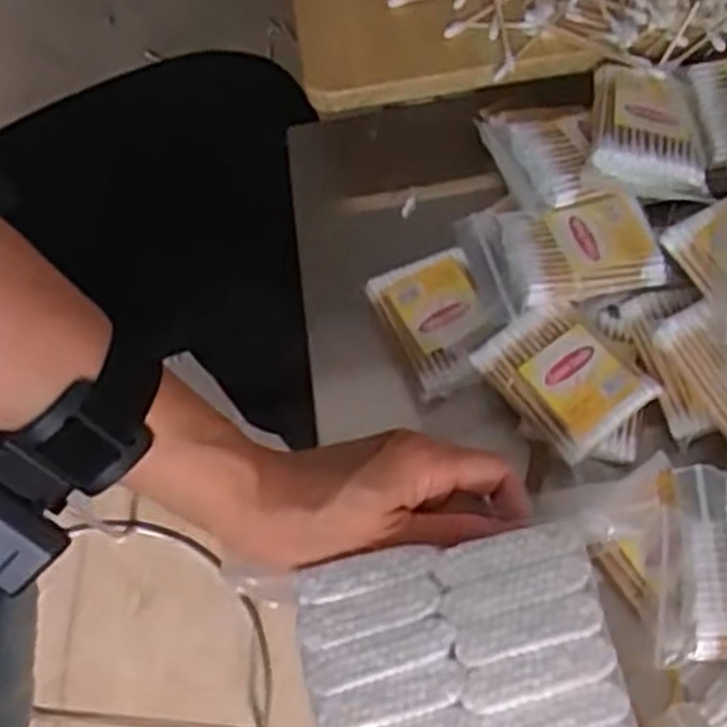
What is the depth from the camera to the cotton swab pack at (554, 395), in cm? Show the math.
Edge pixels: (513, 321), (617, 431)
Real span parallel to the image plane ≈ 7.3 cm
Span in the image = √((617 − 513)² + (431 − 321)²) = 151 px
Focal length ≈ 910 px
Distance = focal length × real span ÷ span in the image = 910 × 7.3 ÷ 151 = 44.0 cm
